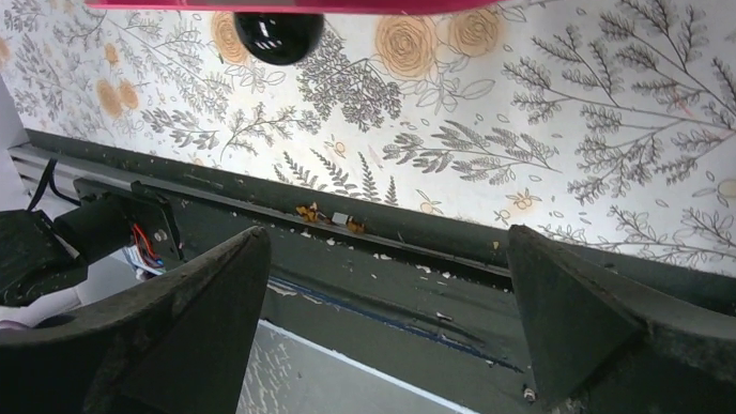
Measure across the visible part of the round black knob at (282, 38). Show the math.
True size: about 2.6 cm
Edges: (240, 38), (318, 39)
Size in pixels = sqrt((318 - 240)^2 + (39 - 38)^2) = 78 px
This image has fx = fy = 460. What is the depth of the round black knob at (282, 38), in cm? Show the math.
Distance = focal length * true size / size in pixels = 460 * 2.6 / 78 = 15.3 cm
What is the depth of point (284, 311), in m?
0.436
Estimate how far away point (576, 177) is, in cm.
23.8
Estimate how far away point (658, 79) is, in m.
0.200
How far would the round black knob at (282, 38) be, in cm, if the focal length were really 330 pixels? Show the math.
Distance = focal length * true size / size in pixels = 330 * 2.6 / 78 = 11.0 cm
